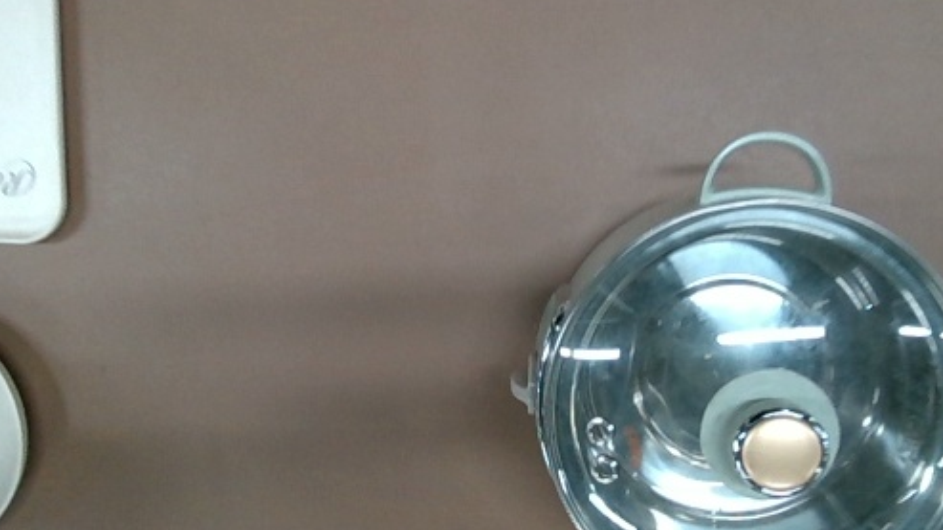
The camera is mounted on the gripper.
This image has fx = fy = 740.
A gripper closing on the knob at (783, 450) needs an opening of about 3.9 cm.
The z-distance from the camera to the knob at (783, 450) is 35.7 cm.
